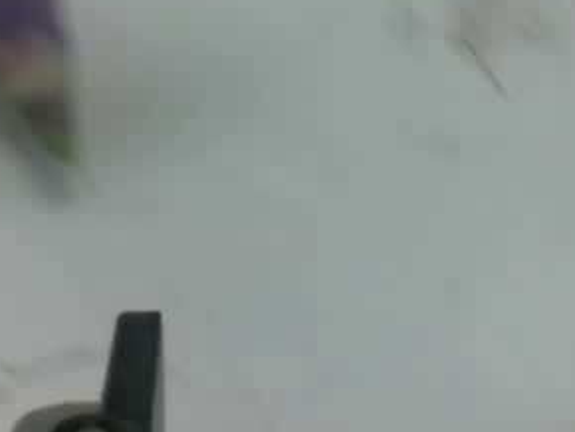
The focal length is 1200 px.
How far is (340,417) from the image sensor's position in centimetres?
36.7

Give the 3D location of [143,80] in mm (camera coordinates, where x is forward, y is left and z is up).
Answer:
(358, 43, 41)

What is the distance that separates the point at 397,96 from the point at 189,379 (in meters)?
0.106

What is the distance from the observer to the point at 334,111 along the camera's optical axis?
0.362 m

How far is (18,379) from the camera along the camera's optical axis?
14.18 inches

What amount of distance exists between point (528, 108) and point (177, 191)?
0.358ft

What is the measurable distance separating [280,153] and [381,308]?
56mm

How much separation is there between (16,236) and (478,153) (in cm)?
14.1

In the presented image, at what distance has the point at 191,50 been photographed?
35.8cm

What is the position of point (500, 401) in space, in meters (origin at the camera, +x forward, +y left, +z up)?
(0.370, -0.064, -0.055)

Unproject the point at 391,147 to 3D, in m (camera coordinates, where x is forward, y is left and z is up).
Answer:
(0.364, -0.031, 0.021)

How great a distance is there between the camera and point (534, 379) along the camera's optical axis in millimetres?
370

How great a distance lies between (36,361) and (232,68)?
10.6 cm

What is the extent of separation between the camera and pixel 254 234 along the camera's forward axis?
1.189 ft

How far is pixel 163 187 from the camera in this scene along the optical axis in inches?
14.17

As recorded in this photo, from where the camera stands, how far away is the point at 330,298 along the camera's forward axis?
365mm

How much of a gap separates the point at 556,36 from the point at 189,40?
0.111 metres

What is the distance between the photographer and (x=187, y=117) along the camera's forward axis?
0.359m
